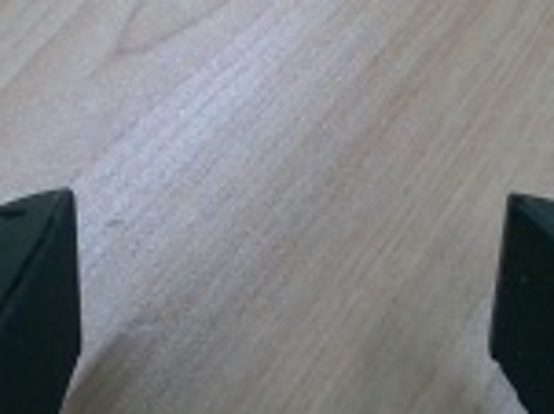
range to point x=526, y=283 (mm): 91
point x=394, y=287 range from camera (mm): 120
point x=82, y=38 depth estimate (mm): 137
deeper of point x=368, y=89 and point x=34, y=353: point x=368, y=89
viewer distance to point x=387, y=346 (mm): 115
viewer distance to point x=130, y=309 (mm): 114
